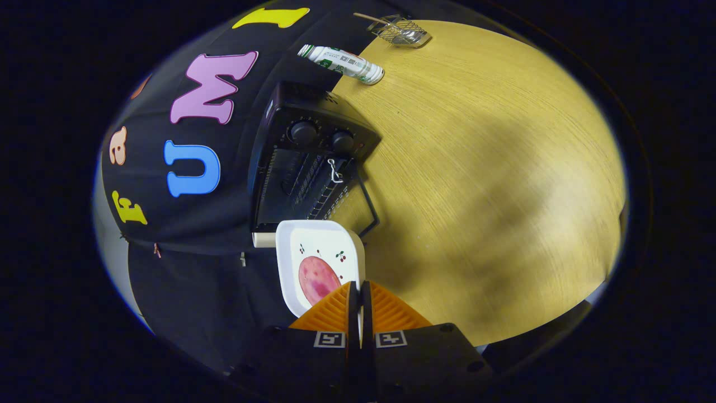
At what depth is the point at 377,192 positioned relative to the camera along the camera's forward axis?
33.6cm

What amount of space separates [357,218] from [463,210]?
207 mm

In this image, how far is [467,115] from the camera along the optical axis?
18.9 cm

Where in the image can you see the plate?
(319, 263)

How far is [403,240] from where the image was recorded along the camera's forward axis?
0.296m

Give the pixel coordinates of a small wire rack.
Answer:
(400, 31)

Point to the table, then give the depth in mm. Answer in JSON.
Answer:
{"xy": [492, 184], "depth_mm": 181}

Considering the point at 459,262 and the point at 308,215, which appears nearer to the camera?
the point at 459,262

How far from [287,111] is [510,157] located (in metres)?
0.294

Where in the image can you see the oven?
(305,162)

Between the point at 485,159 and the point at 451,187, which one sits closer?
the point at 485,159

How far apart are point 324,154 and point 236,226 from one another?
809mm

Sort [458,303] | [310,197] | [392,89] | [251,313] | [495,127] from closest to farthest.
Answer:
[495,127], [458,303], [392,89], [310,197], [251,313]

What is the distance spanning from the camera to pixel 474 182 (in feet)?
0.654

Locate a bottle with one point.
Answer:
(344, 61)

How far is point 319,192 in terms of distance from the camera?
36.9 centimetres

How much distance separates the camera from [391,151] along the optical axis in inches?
11.86

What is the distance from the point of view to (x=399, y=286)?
0.304 m

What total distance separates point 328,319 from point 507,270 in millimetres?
216

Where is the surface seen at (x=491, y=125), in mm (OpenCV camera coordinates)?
(162, -121, 166)

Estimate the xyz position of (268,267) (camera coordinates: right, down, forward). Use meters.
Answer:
(-0.559, 0.396, 0.921)

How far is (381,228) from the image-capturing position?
1.095ft
